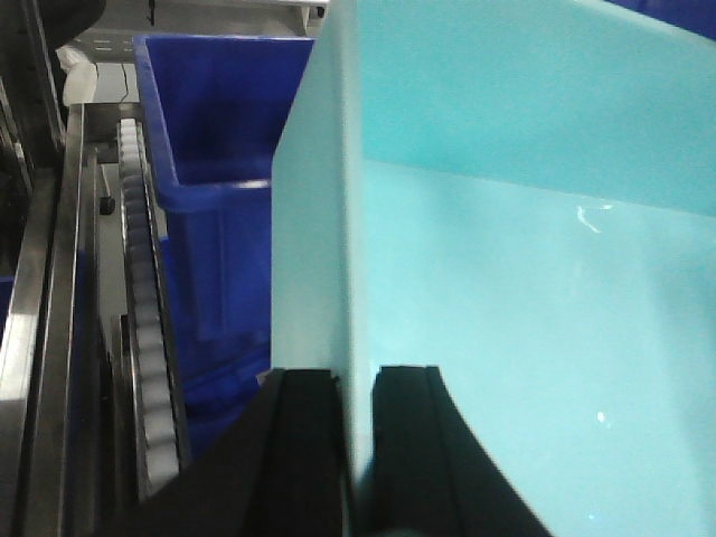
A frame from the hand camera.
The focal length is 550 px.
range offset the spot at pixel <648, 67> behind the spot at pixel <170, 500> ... 17.9 cm
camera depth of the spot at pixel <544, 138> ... 25.0 cm
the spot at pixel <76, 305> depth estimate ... 50.6 cm
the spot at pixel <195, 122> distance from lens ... 84.5 cm
